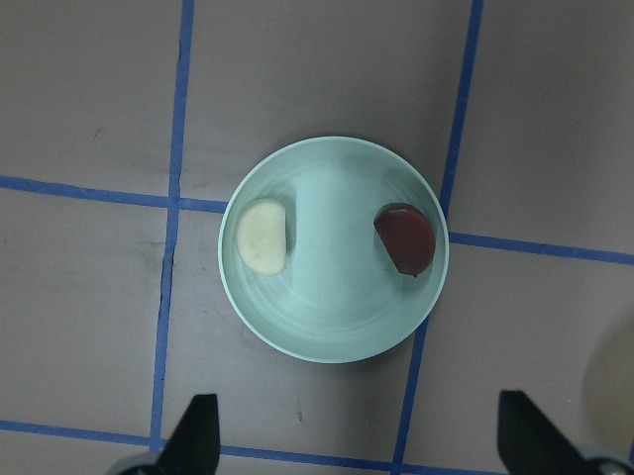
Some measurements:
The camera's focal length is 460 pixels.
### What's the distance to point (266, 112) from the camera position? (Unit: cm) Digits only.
40.2

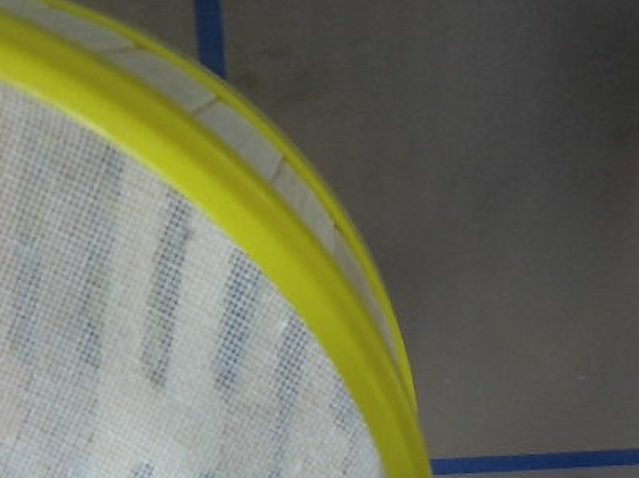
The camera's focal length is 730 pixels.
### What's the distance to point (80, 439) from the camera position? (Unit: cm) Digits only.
20.1

